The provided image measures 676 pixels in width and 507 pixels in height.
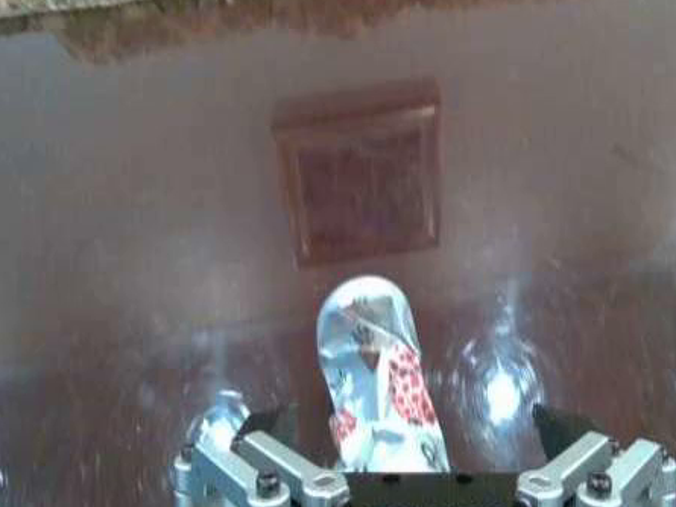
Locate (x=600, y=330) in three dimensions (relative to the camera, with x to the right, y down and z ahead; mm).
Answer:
(179, 39, 318)

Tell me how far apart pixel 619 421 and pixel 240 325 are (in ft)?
0.839

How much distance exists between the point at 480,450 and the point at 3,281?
391 mm

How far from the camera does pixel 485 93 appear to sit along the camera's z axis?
51.8cm

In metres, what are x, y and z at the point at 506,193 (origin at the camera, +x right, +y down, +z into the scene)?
(0.147, -0.039, 0.417)

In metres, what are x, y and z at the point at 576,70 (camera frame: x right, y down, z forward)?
(0.267, -0.154, 0.526)

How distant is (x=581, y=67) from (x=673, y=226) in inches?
8.59

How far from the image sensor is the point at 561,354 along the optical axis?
31.2 cm

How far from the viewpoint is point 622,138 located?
44.3cm

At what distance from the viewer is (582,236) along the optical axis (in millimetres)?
375

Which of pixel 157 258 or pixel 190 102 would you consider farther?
pixel 190 102

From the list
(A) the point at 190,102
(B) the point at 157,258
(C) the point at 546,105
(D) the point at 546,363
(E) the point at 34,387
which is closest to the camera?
(D) the point at 546,363

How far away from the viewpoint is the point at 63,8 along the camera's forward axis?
1.092m

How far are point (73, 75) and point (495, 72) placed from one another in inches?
20.77

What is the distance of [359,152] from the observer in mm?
479

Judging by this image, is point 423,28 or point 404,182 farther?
point 423,28

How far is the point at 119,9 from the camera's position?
1.090m

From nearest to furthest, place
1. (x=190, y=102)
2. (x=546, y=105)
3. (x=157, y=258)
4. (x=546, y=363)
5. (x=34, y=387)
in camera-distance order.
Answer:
(x=546, y=363) → (x=34, y=387) → (x=157, y=258) → (x=546, y=105) → (x=190, y=102)

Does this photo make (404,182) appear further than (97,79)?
No

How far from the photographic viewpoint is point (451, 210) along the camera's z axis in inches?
16.26

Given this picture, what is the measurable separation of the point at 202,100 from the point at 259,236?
210 mm

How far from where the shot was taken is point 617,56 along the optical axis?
1.758 feet

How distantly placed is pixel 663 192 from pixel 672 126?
0.290 feet
